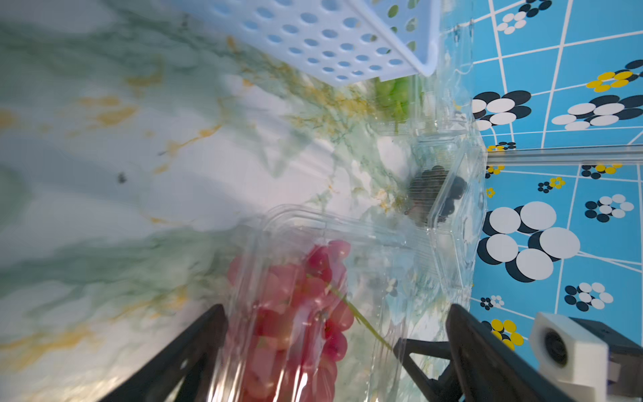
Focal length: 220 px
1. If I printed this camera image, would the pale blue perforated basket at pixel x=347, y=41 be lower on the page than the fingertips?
No.
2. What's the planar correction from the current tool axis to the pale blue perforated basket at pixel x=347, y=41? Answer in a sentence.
In the wrist camera view, aligning the jaws with the pale blue perforated basket at pixel x=347, y=41 takes a move of 1 cm right and 10 cm up.
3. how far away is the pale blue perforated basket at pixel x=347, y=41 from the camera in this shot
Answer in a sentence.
The camera is separated from the pale blue perforated basket at pixel x=347, y=41 by 13 cm.
